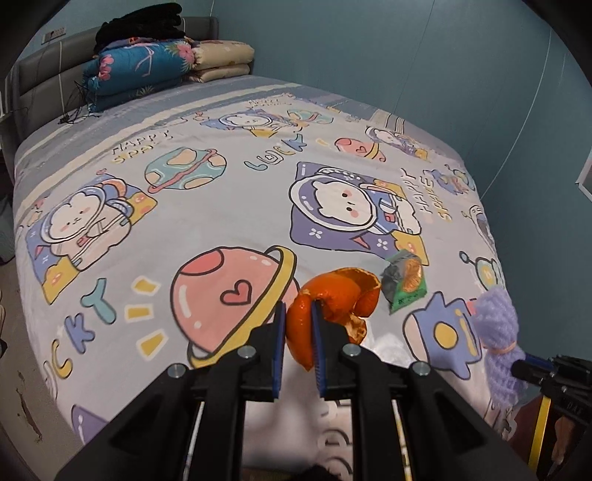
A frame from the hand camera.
[INFO] the surface at x=242, y=192 camera depth: 37.3 centimeters
[INFO] the surface at x=337, y=378 camera distance: 6.5 centimeters
[INFO] distance from camera to the surface at x=141, y=211: 30.0 centimeters
